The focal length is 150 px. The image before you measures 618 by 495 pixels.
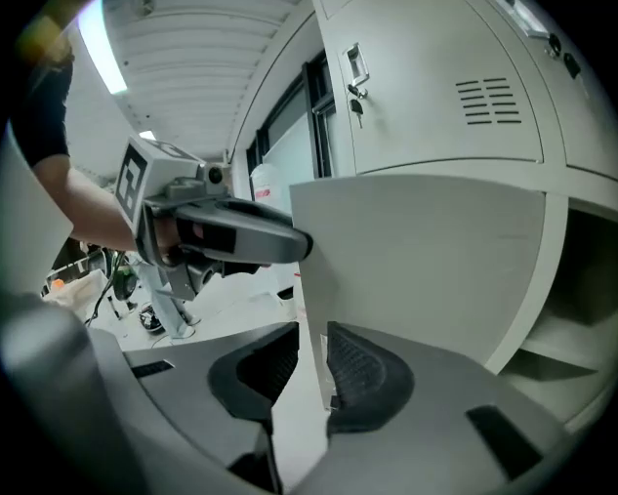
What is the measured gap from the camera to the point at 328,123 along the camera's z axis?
1.181 meters

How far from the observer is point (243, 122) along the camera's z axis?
7.109ft

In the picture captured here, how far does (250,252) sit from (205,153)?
5.245 m

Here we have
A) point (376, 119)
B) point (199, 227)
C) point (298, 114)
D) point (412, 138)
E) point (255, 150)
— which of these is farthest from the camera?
point (255, 150)

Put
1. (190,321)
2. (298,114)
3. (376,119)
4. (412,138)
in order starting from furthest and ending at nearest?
(298,114), (190,321), (376,119), (412,138)

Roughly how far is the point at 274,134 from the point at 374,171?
284.6 centimetres

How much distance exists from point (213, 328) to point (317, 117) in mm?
2304

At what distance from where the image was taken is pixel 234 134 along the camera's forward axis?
2683 millimetres

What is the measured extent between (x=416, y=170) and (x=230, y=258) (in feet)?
0.770

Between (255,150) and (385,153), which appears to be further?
(255,150)

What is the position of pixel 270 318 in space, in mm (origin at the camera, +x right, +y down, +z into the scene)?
(-358, 667, 1285)

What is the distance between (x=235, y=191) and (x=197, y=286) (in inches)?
174.91

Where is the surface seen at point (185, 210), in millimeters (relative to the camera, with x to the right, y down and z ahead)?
(-93, -28, 91)

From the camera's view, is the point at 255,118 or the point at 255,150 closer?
the point at 255,118

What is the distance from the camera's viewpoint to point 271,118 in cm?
209.1

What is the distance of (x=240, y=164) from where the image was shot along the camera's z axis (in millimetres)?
3287

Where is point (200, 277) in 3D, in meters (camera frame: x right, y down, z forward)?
(-0.104, 0.029, 0.123)

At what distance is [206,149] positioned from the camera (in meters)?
3.221

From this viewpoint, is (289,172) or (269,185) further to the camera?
(289,172)

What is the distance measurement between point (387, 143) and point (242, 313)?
5.604 ft

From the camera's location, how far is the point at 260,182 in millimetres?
1290

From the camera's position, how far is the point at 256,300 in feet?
5.370

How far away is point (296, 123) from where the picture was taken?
154.5 centimetres
